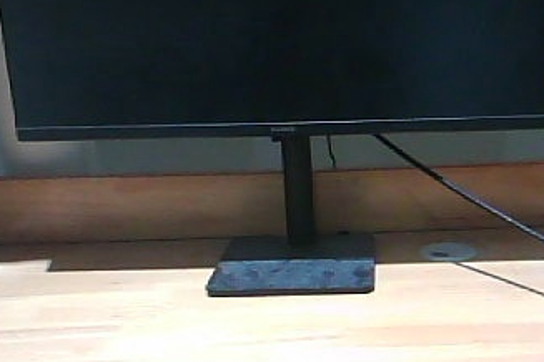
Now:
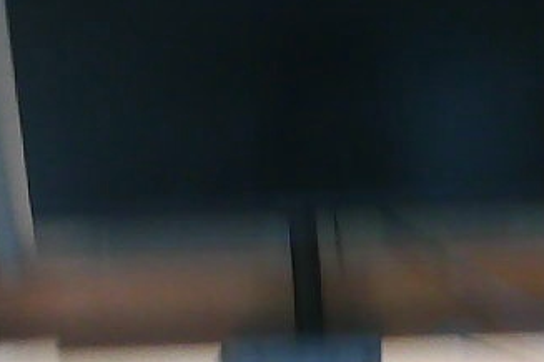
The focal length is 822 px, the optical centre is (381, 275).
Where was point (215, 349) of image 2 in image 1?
[208, 270]
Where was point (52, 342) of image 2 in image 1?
[43, 256]
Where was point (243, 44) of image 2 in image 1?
out of view
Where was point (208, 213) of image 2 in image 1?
[197, 122]
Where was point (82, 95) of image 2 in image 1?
out of view
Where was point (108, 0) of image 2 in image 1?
out of view
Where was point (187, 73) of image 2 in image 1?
out of view
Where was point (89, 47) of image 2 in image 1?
out of view
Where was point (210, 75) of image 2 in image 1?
out of view
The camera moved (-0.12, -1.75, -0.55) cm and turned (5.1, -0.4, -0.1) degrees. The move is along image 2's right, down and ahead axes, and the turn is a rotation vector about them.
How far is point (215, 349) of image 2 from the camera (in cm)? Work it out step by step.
Match in image 1: (208, 270)
Lens distortion: small
Corrected for the turn = (208, 270) rotated by (-5.1, 0.4, 0.1) degrees = (213, 343)
Disparity in y = 343 − 349 = -6 px, too small to triangulate
Depth by eye ≈ 95.5 cm
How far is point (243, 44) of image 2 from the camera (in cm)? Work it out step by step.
Match in image 1: out of view, so can't triangulate
Depth by eye ≈ 84.2 cm
